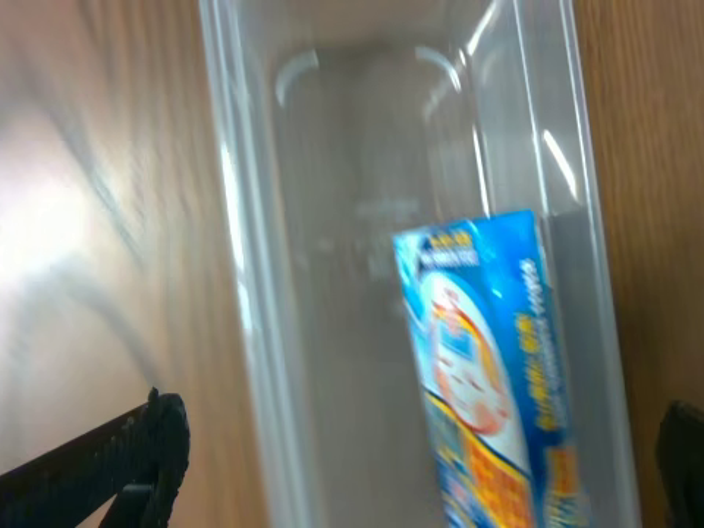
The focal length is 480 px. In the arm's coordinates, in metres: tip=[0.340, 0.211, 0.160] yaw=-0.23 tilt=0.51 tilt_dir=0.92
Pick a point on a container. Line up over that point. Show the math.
Container: at (401, 104)
Spot straight below the gripper: (353, 335)
Gap right in the image ≈ 0.025 m
Gap up in the image ≈ 0.127 m
Image right, in the arm's axes = (cos(yaw), sin(yaw)) = (cos(-0.23), sin(-0.23)) = (0.974, -0.228)
Image up, in the arm's axes = (-sin(yaw), cos(yaw)) = (0.228, 0.974)
Move = gap right × image right + gap up × image up = 0.025 × (0.974, -0.228) + 0.127 × (0.228, 0.974) = (0.053, 0.118) m
New position = tip + move = (0.340, 0.211) + (0.053, 0.118) = (0.393, 0.329) m
Distance to move = √(0.053² + 0.118²) = 0.129 m
Lined up to begin with (within 0.02 m)? 0.129 ≥ 0.02, so no
